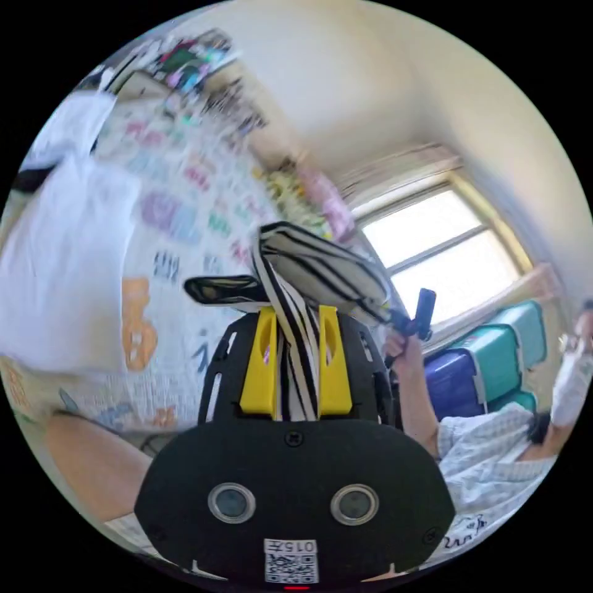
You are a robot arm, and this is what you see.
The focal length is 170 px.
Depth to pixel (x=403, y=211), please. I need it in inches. 64.7
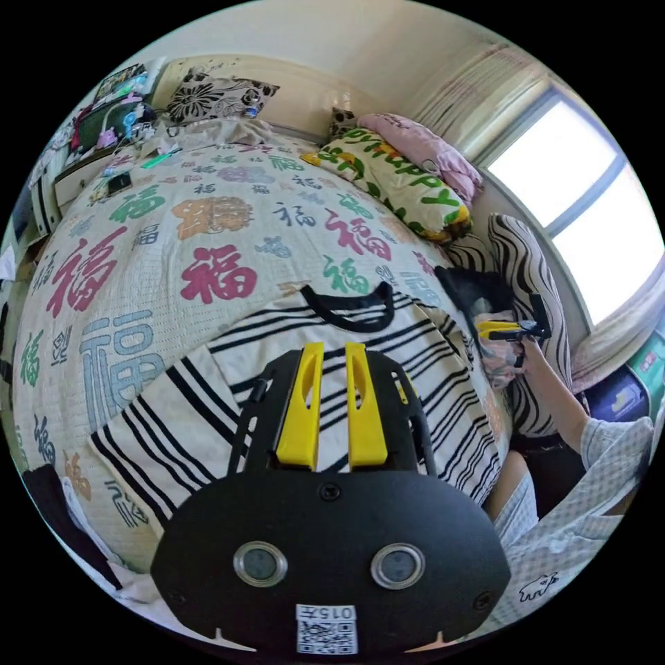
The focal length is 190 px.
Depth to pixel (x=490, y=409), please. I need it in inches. 17.9
